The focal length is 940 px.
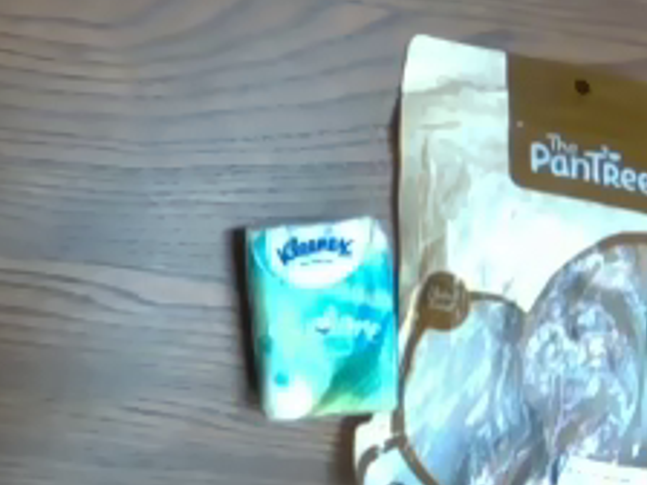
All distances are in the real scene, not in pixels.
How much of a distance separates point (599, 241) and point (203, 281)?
160mm

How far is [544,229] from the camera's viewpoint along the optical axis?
398 millimetres

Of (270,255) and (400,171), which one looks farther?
(400,171)

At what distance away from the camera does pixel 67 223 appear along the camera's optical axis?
14.37 inches

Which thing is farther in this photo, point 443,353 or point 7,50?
point 443,353

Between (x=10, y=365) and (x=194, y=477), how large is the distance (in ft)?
0.290

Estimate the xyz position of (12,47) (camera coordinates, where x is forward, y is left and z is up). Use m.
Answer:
(0.359, 0.124, 0.078)

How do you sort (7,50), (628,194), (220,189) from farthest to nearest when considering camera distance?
(628,194) > (220,189) > (7,50)

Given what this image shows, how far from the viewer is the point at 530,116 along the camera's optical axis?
1.353ft

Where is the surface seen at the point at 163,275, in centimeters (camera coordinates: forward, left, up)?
(37.7, 6.6, -1.3)

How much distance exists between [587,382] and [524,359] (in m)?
0.027

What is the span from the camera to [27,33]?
36.1cm

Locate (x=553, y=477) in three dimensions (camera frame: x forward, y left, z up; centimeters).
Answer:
(39.3, -8.8, -9.3)

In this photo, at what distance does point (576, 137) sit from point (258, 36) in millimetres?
138

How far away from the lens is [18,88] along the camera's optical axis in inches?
14.14

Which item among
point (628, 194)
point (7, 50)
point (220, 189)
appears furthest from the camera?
point (628, 194)

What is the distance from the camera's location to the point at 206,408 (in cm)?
38.2

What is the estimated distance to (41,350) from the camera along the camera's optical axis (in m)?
0.361

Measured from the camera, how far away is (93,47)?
0.369m

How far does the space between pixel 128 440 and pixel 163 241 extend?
8.2cm

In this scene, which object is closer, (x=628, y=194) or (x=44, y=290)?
(x=44, y=290)

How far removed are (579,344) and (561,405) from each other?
2.5 centimetres

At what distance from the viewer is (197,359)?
0.382 m
